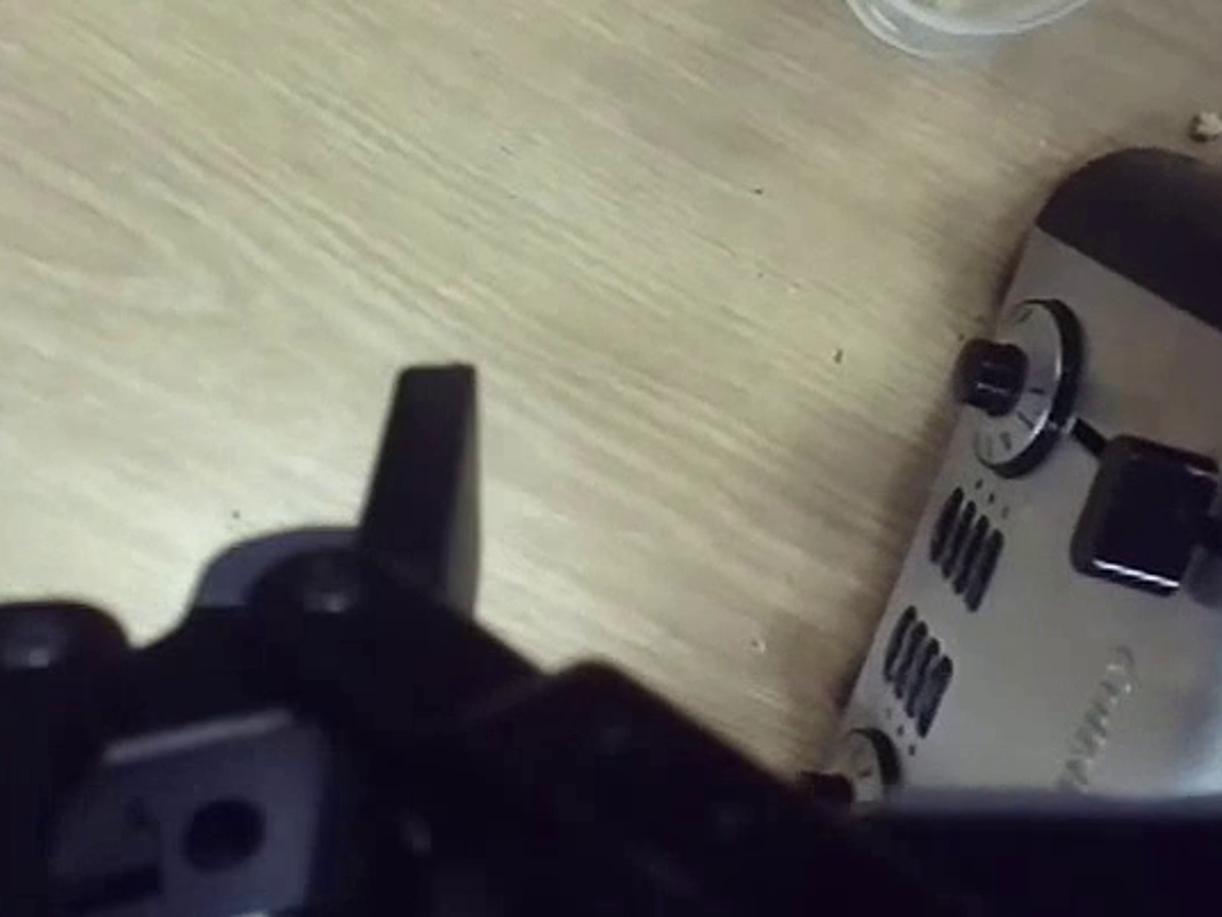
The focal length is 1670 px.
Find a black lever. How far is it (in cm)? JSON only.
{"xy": [1145, 516], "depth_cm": 38.2}
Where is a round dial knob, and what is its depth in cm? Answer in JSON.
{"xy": [1004, 379], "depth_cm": 46.7}
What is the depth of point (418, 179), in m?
0.483
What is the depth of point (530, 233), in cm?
49.3
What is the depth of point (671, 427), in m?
0.516
